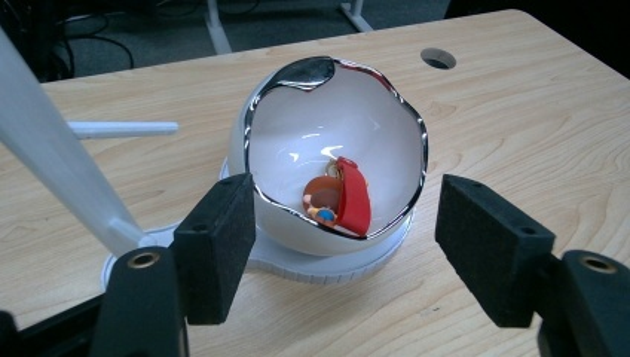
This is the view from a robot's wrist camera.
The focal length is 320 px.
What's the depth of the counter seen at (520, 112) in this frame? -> Approximately 0.387 metres.
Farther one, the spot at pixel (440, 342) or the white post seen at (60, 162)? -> The spot at pixel (440, 342).
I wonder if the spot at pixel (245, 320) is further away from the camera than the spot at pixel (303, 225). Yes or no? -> Yes.
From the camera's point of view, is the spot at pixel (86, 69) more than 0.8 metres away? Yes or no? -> Yes.
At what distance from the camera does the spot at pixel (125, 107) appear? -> Approximately 0.326 metres.
